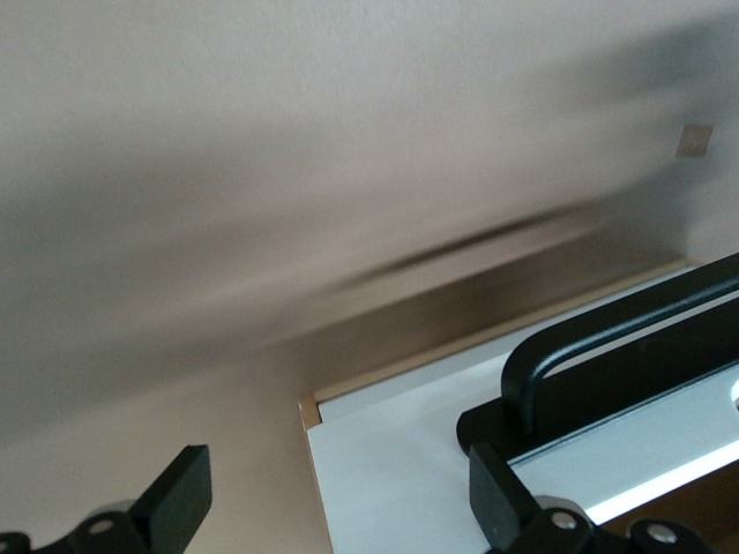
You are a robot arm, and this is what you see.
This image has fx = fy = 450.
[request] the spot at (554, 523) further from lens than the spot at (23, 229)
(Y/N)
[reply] N
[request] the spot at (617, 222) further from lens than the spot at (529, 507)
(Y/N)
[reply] Y
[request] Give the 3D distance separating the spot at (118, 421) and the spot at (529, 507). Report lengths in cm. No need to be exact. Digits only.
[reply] 27
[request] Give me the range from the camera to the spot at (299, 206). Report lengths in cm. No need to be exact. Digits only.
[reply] 26
